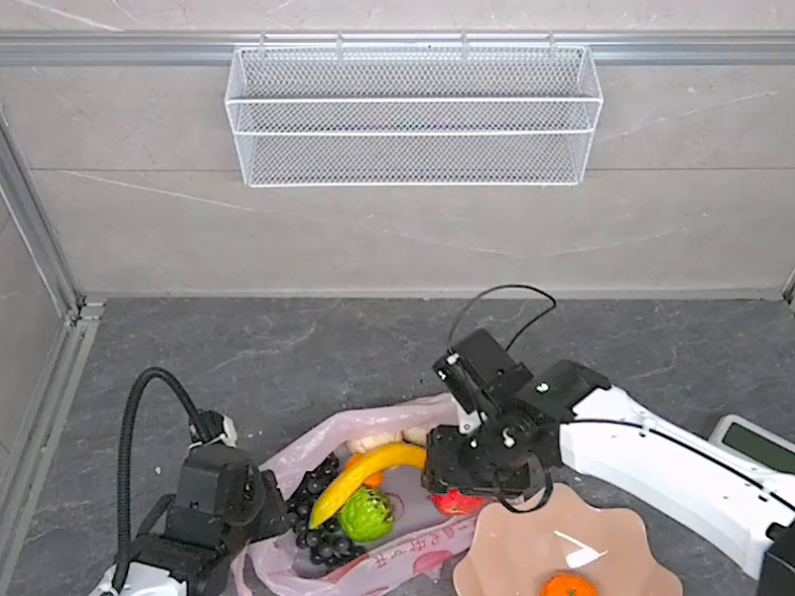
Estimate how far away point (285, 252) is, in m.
1.205
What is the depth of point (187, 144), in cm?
104.8
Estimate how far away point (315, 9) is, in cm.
91.2
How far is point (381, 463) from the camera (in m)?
0.951
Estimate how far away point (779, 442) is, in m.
1.008
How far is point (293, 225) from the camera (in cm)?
116.0
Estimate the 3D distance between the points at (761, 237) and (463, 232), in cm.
46.8
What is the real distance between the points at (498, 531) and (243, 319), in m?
0.539
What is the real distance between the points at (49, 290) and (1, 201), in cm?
17.9
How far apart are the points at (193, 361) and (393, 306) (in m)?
0.322
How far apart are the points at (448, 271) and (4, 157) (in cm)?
65.6
